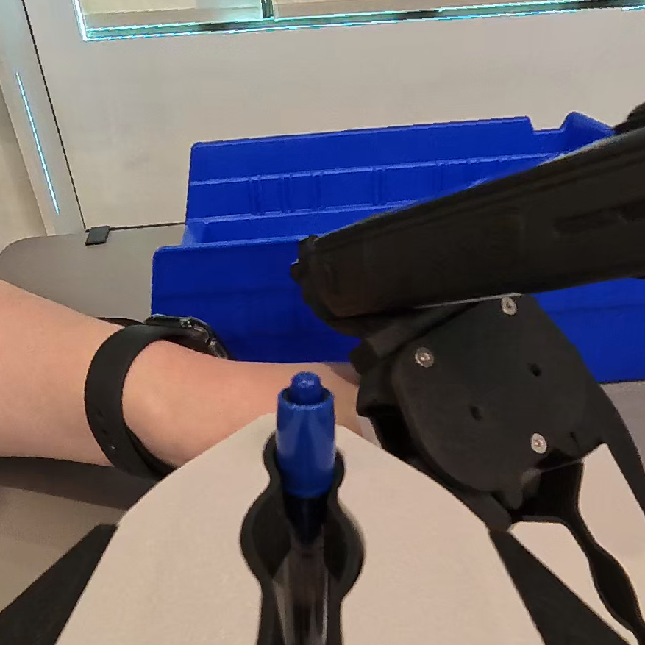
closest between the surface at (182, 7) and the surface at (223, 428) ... the surface at (223, 428)
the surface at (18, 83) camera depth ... 2.30 metres
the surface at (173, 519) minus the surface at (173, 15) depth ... -2.55 metres
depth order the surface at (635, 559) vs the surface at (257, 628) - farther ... the surface at (635, 559)
